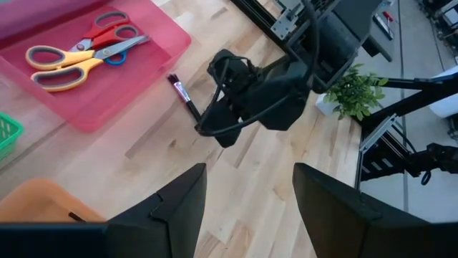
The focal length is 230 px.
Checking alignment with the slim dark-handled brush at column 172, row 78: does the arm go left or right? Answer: left
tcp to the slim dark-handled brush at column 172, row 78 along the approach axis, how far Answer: ~36.7 centimeters
